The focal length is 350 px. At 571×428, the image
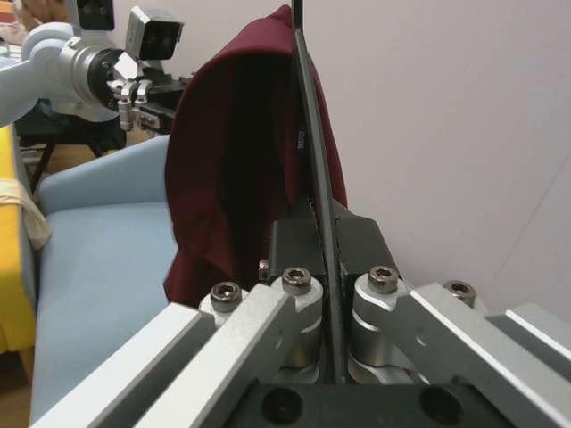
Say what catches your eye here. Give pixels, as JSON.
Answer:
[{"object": "hanger bar", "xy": [316, 134]}, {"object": "shirt", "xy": [233, 160]}]

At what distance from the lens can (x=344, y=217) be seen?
0.537 feet
